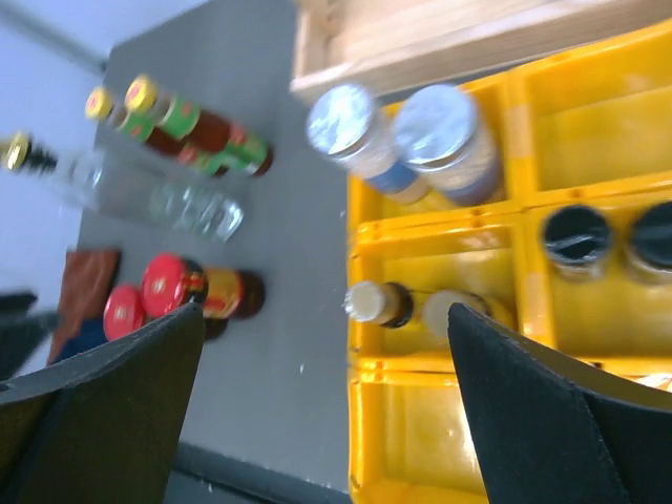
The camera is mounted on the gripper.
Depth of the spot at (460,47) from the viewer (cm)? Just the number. 39
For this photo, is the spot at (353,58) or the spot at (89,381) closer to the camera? spot at (89,381)
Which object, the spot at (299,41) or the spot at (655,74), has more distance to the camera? spot at (299,41)
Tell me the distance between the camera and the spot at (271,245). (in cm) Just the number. 53
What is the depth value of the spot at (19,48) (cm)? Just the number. 77
